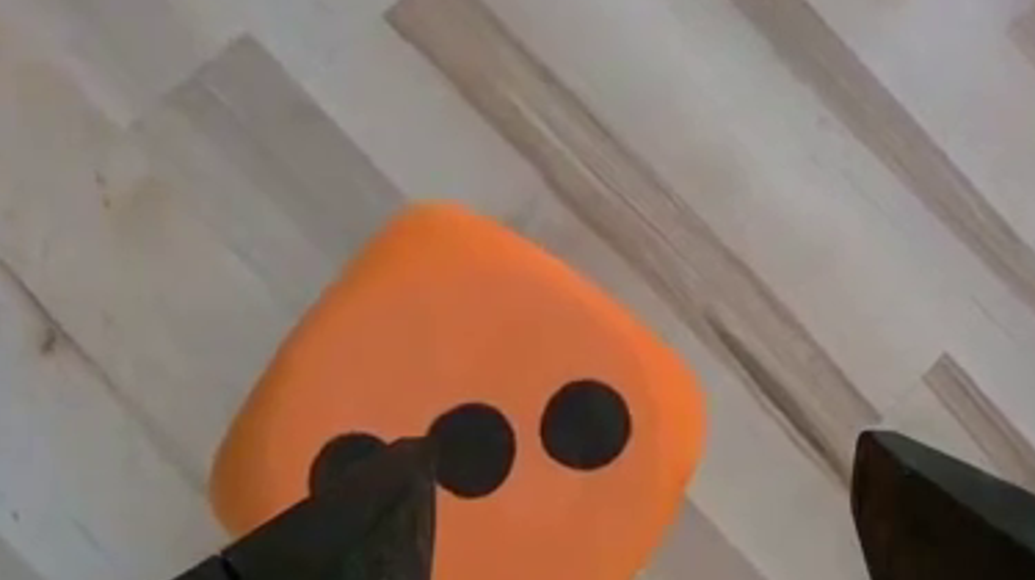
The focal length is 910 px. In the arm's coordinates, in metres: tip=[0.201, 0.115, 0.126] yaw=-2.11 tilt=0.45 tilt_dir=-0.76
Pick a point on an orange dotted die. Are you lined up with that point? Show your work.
Orange dotted die: at (465, 349)
Where the gripper would land: (600, 456)
Offset right in the picture ≈ -0.025 m
Offset up in the picture ≈ 0.020 m
Picture right, in the arm's axes = (cos(yaw), sin(yaw)) = (cos(-2.11), sin(-2.11)) = (-0.513, -0.858)
Picture up, in the arm's axes = (-sin(yaw), cos(yaw)) = (0.858, -0.513)
Move = offset right × picture right + offset up × picture up = -0.025 × (-0.513, -0.858) + 0.020 × (0.858, -0.513) = (0.030, 0.011) m
New position = tip + move = (0.201, 0.115) + (0.030, 0.011) = (0.231, 0.126) m
Length of the move = √(0.030² + 0.011²) = 0.032 m
Lined up (within 0.02 m)? 0.032 ≥ 0.02, so no
